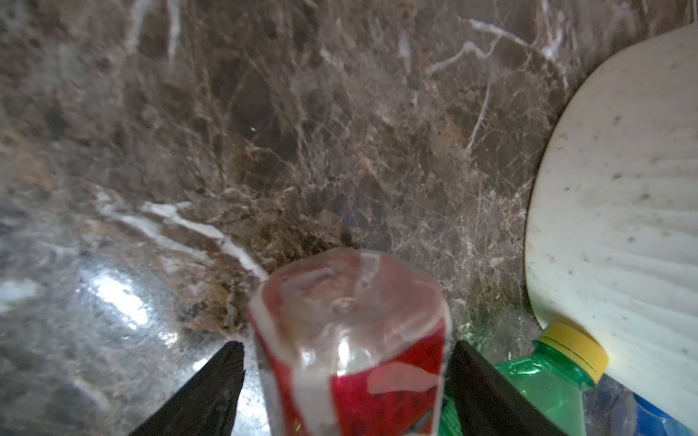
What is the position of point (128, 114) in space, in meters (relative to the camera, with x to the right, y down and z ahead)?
(-0.071, -0.032, 0.080)

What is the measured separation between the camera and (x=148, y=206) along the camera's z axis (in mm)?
86

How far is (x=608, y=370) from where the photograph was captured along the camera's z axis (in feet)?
0.48

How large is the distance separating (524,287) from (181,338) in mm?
205

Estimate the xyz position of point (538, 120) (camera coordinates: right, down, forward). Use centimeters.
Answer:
(11.7, -5.5, 14.8)

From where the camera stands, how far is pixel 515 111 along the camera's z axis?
0.460ft

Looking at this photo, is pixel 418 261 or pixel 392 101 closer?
pixel 392 101

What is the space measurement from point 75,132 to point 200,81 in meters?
0.04

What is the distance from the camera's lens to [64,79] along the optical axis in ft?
0.24

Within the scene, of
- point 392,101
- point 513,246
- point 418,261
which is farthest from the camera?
point 513,246

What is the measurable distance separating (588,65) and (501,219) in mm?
109

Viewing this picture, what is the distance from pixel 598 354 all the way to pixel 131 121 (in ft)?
0.80

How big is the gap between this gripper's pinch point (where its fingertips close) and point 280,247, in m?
0.05

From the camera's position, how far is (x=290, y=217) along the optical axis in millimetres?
105

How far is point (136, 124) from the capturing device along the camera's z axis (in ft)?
0.27

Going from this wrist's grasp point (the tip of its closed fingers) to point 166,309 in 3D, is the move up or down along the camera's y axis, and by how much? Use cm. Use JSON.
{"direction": "up", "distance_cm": 1.8}

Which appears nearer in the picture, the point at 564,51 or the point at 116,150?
the point at 116,150

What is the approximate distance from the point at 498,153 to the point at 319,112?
0.350 feet

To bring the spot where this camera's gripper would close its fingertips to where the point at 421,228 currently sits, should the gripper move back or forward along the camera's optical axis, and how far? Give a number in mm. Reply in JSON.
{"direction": "forward", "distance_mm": 37}

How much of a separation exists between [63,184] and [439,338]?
0.13m

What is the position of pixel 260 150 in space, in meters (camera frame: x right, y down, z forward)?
(-0.034, -0.025, 0.096)

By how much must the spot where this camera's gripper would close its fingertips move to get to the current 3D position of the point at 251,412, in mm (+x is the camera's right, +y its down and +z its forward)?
(-44, 34, 20)

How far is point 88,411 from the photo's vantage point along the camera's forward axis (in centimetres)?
9.0

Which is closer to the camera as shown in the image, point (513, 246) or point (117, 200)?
point (117, 200)

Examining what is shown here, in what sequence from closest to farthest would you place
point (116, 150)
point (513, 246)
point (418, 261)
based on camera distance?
point (116, 150)
point (418, 261)
point (513, 246)

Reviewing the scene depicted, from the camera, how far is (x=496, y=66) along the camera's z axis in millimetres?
130

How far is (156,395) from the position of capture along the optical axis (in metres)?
0.10
